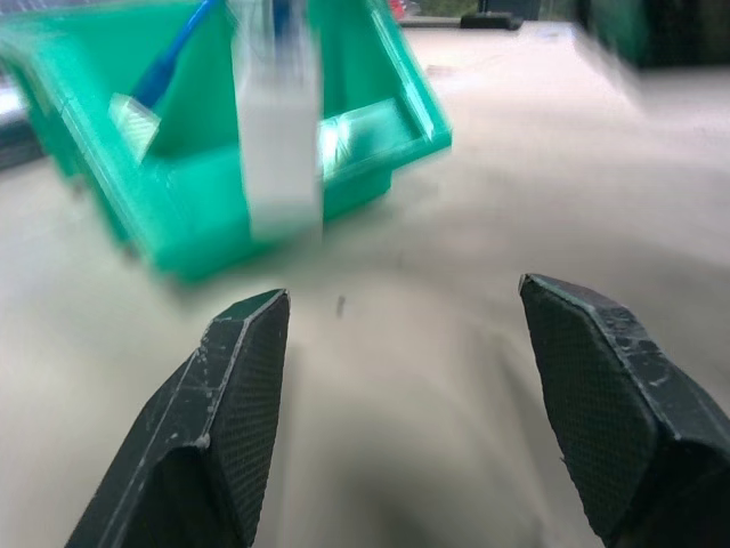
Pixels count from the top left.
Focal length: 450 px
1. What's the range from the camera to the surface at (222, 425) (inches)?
I'd estimate 2.4 in.
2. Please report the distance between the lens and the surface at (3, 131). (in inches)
About 8.7 in from the camera.
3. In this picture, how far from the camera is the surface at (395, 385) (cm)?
11.0 cm or so.
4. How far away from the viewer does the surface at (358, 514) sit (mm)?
85 mm from the camera.
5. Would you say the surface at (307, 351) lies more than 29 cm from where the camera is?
No.
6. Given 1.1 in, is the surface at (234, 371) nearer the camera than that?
No.
